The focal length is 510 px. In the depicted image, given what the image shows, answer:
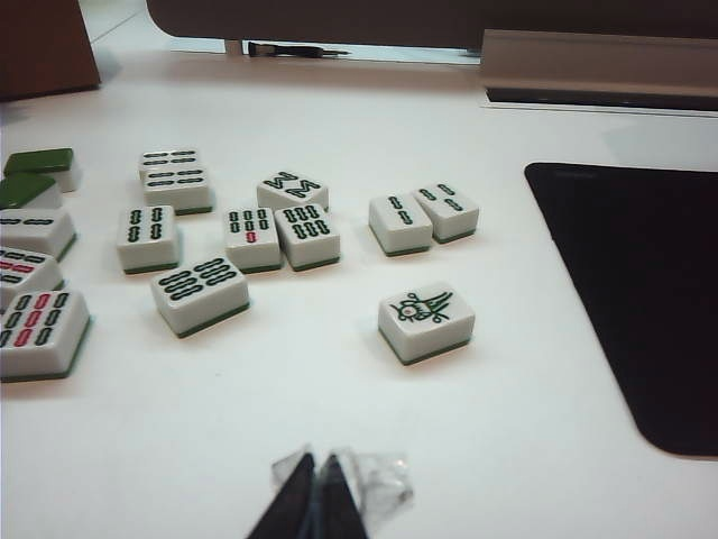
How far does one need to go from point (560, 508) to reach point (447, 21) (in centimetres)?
60.2

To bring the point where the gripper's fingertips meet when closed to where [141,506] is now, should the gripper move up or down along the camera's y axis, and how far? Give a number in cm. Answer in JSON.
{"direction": "down", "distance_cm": 5.6}

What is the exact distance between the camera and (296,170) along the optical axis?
43.6 cm

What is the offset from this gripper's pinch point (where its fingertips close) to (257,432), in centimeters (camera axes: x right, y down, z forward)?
(-4.1, 3.6, 13.8)

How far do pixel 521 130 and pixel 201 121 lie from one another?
1.056 ft

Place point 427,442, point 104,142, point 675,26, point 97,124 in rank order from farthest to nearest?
point 675,26 > point 97,124 > point 104,142 > point 427,442

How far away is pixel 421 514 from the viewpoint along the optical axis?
20.6cm

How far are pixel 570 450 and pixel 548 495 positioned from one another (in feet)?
0.09

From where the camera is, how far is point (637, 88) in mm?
650

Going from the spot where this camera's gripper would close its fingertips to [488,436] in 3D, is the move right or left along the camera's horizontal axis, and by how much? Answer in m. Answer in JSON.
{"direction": "right", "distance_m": 0.065}

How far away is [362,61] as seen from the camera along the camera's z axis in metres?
0.68

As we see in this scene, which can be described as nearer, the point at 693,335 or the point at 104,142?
the point at 693,335

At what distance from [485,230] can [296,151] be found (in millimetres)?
195

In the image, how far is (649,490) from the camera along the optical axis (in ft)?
0.72

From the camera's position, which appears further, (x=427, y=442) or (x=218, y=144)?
(x=218, y=144)

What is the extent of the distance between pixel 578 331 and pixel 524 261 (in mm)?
68

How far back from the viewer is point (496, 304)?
30.9 centimetres

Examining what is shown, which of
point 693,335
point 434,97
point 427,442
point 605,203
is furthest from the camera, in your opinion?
point 434,97

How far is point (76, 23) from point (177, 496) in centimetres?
51.8

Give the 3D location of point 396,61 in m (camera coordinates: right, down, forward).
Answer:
(0.038, -0.283, 0.690)

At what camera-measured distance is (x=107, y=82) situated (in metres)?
0.59

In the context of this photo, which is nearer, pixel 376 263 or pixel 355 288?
pixel 355 288

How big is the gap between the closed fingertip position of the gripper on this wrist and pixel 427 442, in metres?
0.15

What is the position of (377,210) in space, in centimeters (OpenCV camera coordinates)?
(0.6, -4.2, 35.1)

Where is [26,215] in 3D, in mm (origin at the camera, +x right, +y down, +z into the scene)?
(-219, -36, 327)

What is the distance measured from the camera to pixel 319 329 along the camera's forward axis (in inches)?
11.29

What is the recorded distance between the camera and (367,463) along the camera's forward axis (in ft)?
0.73
